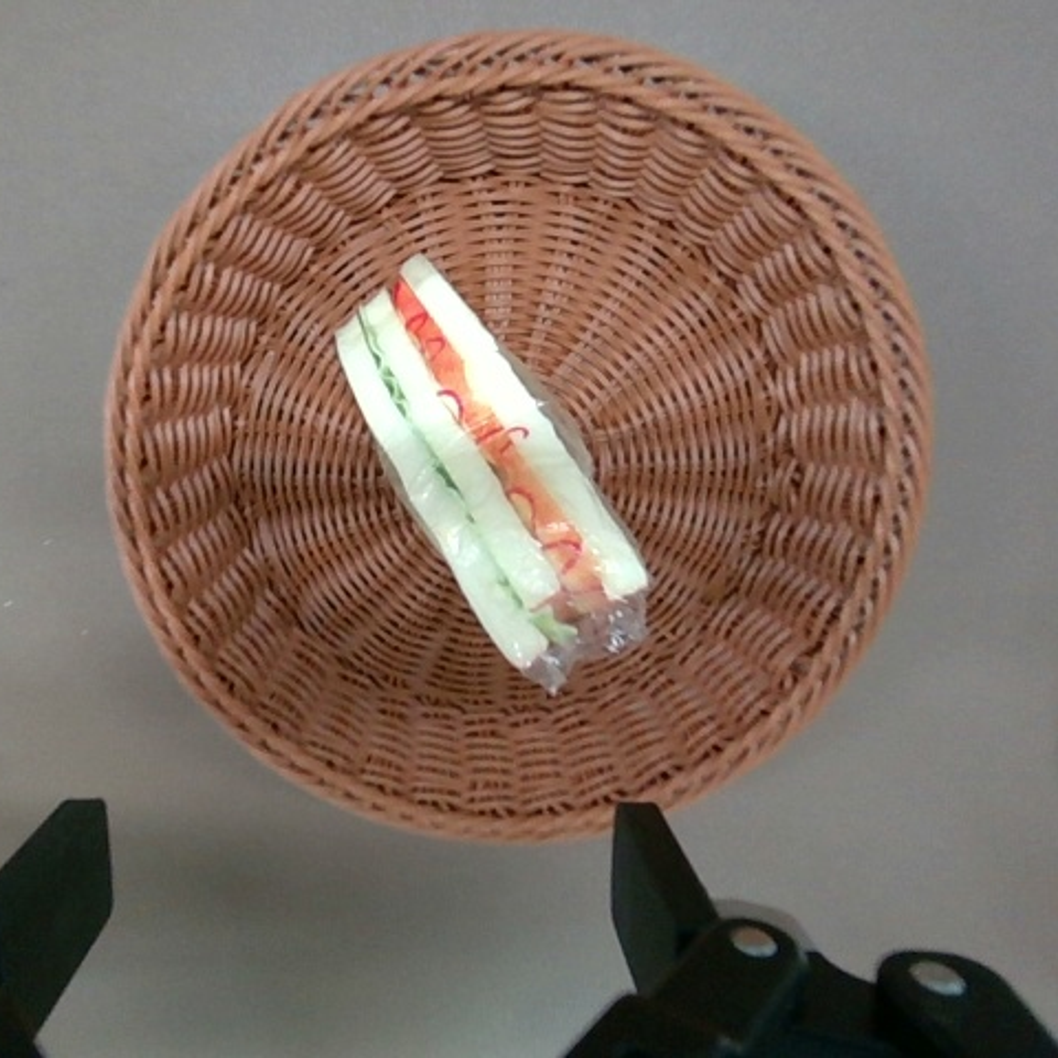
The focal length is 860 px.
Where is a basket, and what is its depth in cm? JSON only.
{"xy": [228, 554], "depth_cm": 35.0}
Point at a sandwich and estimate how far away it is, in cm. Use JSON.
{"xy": [490, 463], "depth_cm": 25.9}
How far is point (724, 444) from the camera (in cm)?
33.7
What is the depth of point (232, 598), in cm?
34.8
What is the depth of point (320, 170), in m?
0.29
